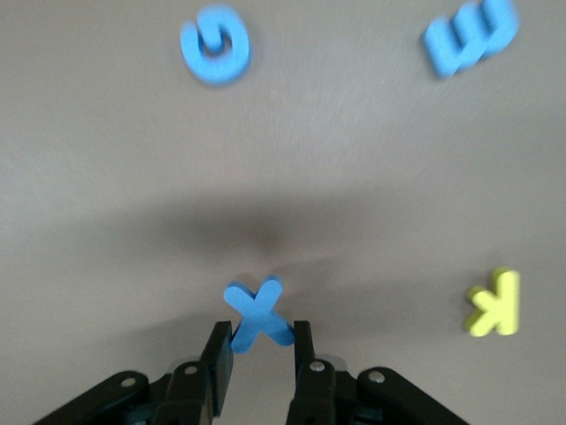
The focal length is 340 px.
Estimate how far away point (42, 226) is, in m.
0.166
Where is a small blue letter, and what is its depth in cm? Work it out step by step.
Pixel: (218, 21)
Edges: (197, 17), (237, 77)
Size in the image = √((237 - 197)² + (77 - 17)²) = 72 px
True size ≈ 2.9 cm
Distance = focal length × true size / size in the image = 340 × 2.9 / 72 = 13.7 cm
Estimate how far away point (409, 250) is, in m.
0.162
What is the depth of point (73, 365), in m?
0.178
